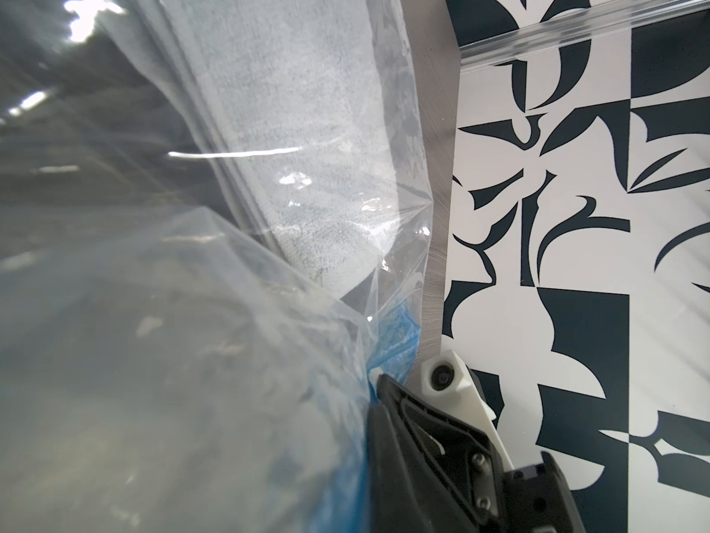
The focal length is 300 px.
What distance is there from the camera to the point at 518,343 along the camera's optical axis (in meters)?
0.568

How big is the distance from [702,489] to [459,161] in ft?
2.067

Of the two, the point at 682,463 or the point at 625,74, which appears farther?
the point at 625,74

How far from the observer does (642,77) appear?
51.1 cm

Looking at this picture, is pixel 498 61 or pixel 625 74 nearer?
pixel 625 74

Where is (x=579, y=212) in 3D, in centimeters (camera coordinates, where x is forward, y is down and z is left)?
(54.0, -9.2, -41.2)

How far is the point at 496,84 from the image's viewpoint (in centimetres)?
64.1

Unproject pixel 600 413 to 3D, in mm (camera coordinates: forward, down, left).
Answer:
(495, 228, -407)

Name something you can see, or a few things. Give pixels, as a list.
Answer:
- pale grey folded towel (316, 138)

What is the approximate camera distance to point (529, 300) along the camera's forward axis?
0.566m

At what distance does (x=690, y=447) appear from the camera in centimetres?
43.9

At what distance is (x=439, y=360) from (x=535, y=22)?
0.705 m

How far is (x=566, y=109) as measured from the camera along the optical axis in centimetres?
56.8

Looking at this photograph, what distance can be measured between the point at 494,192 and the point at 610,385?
37.5 centimetres

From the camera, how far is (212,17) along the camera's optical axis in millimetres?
135

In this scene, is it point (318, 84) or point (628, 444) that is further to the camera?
point (628, 444)

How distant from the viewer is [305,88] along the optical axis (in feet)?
0.587

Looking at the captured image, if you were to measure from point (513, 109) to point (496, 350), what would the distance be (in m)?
0.469
